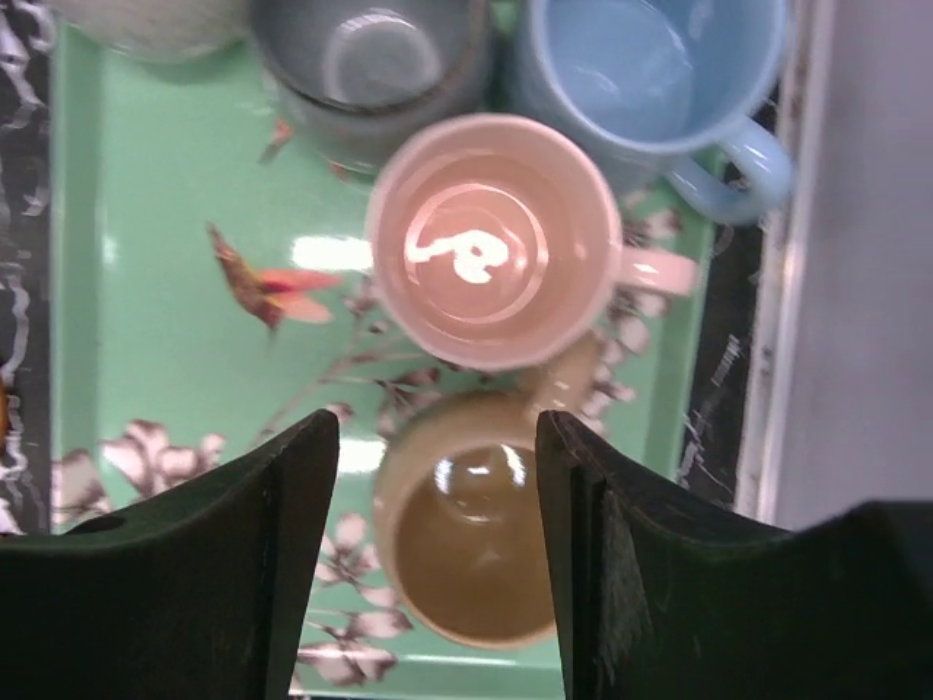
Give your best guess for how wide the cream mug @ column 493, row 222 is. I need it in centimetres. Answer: 9.0 centimetres
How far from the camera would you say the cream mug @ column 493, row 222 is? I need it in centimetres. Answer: 27.9 centimetres
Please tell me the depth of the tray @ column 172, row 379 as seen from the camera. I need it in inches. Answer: 11.3 inches
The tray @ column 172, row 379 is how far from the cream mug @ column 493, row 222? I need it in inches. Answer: 7.0 inches
